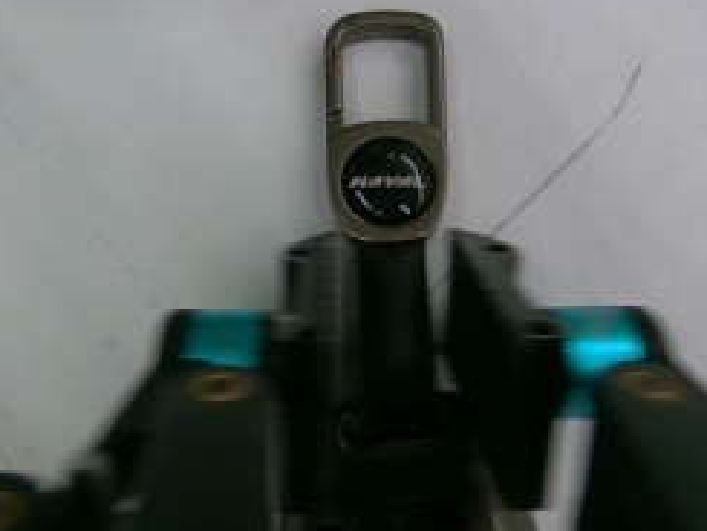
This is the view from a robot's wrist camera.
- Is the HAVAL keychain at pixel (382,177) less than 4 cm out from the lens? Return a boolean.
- false
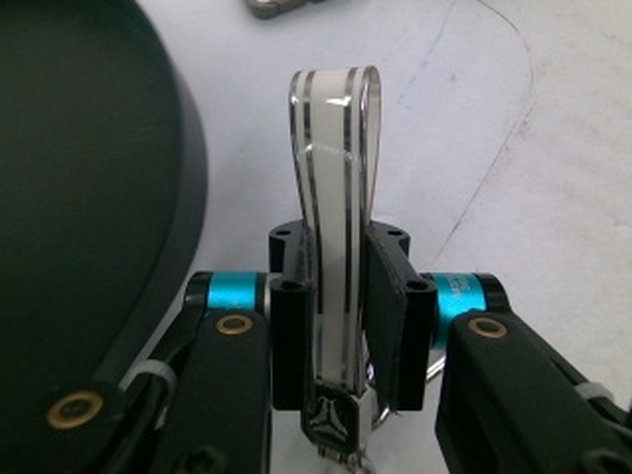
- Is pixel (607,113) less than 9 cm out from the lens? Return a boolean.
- false
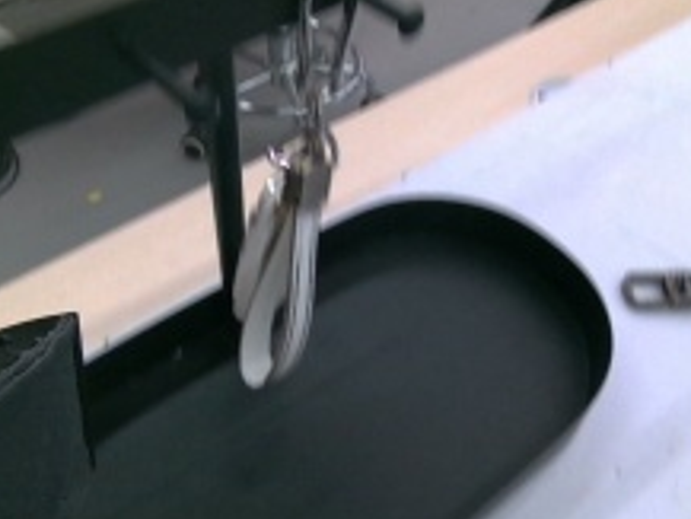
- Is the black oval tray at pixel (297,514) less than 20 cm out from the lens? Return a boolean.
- false
